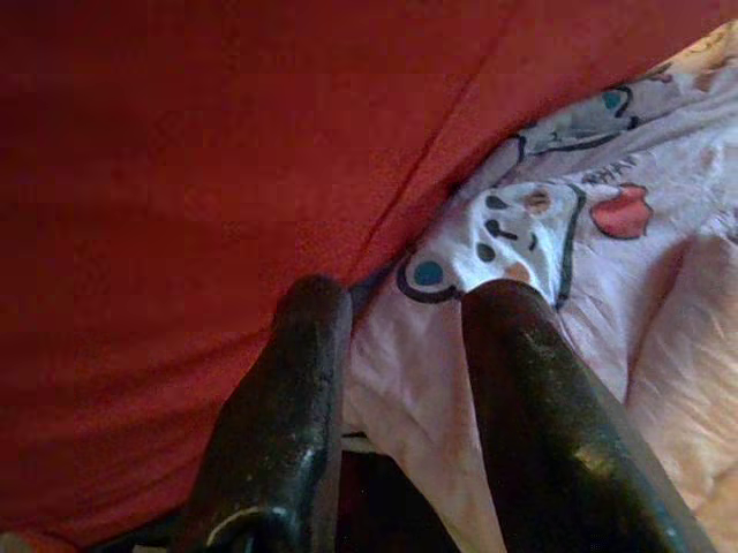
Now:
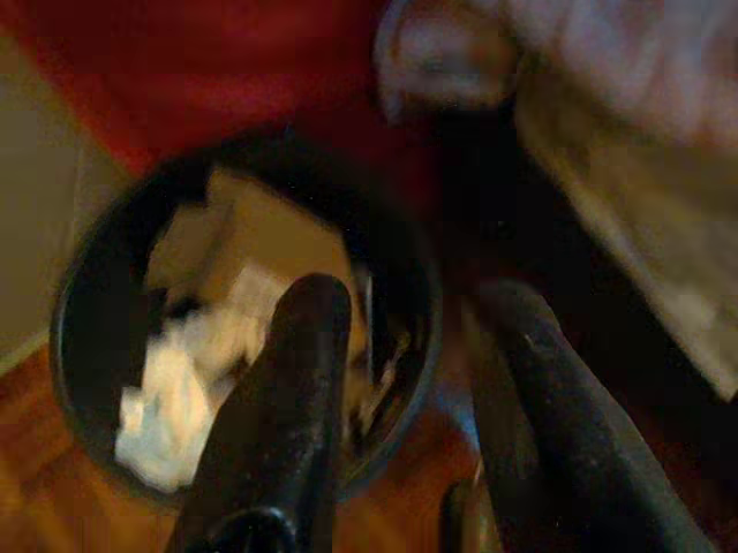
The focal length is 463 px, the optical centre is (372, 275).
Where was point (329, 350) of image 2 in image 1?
on the gripper
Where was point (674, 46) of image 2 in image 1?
[479, 472]
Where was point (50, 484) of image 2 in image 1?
out of view
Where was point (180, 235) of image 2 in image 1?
out of view
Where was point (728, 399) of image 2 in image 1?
out of view
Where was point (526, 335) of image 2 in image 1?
on the gripper
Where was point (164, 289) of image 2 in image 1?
out of view
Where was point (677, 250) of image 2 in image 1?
out of view
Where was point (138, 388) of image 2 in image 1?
out of view
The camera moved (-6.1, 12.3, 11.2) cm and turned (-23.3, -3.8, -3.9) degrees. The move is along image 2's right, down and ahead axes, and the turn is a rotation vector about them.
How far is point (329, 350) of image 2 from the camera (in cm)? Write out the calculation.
In image 1: it moves with the camera, so can't triangulate
Depth ≈ 7.4 cm
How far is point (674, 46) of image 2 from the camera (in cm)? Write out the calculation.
In image 1: (479, 472)
Lens distortion: small
Without the rotation = (479, 472) rotated by (23.3, 3.8, 3.9) degrees = (495, 282)
Disparity in y = 282 − 46 = 236 px
Pixels from centre = 282 − 275 = 7 px
Depth = (focal length × move down − pixels from centre × move ahead) ÷ disparity = (463 × 12.3 − 7 × 11.2) ÷ 236 = (5694.9 − 78.4) ÷ 236 = 5616.5 ÷ 236 = 23.8 cm
